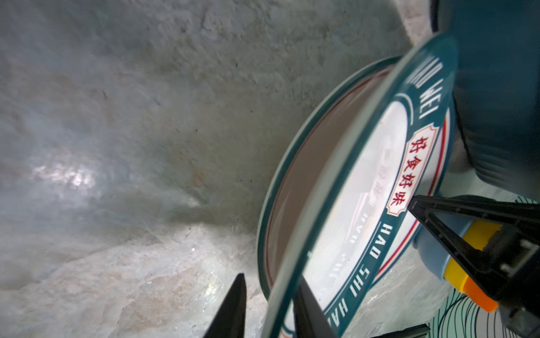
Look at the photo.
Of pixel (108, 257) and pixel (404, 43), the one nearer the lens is pixel (108, 257).
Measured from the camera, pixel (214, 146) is ten centimetres away.
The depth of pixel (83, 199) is eight centimetres.
